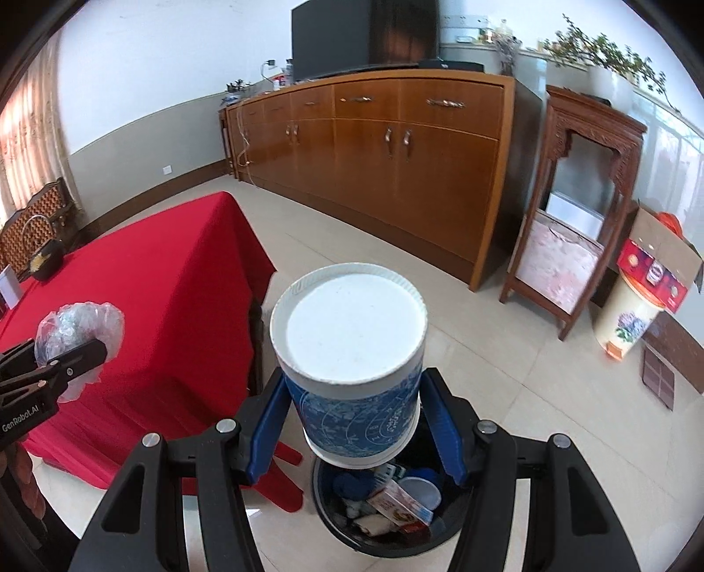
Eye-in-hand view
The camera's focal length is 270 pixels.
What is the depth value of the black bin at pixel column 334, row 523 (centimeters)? 26.2 centimeters or so.
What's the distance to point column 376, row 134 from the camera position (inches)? Looks like 35.8 inches.
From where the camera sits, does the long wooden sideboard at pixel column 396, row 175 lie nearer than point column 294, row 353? no
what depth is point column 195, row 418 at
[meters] Depth: 0.231 meters.
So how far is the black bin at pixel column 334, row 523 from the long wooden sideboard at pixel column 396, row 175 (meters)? Estimated: 1.057 meters.
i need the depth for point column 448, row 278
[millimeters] Looks like 1010 millimeters.
